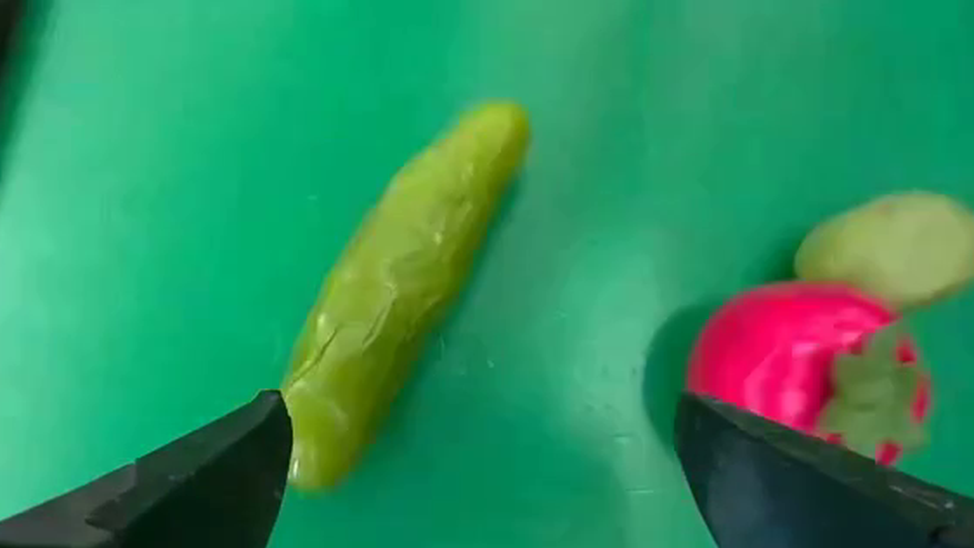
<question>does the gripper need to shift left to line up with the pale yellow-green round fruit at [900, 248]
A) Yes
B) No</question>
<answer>B</answer>
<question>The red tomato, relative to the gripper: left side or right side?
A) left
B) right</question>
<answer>B</answer>
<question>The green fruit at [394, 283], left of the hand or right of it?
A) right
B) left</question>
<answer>B</answer>
